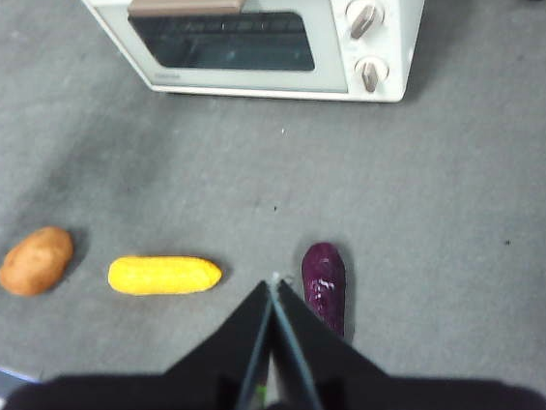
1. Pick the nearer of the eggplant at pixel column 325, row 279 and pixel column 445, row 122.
The eggplant at pixel column 325, row 279
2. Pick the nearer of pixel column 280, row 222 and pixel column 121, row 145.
Pixel column 280, row 222
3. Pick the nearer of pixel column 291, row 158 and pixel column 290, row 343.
Pixel column 290, row 343
